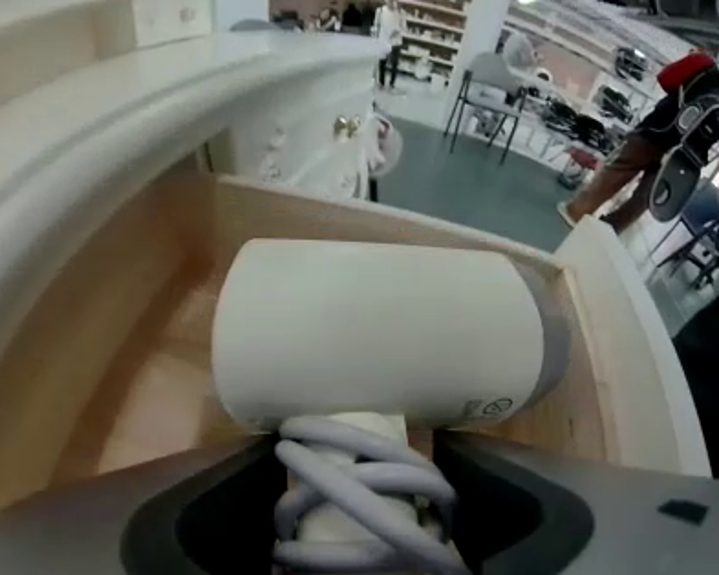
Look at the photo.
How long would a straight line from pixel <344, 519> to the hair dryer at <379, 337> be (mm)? ~48 mm
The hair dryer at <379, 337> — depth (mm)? ~73 mm
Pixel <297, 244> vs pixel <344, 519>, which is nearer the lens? pixel <344, 519>
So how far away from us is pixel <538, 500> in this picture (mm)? ~41 mm
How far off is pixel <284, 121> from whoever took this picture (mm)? ~205 mm
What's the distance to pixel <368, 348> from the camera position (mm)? ~72 mm
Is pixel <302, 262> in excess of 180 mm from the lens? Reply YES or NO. NO
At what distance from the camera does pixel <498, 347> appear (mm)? ~76 mm
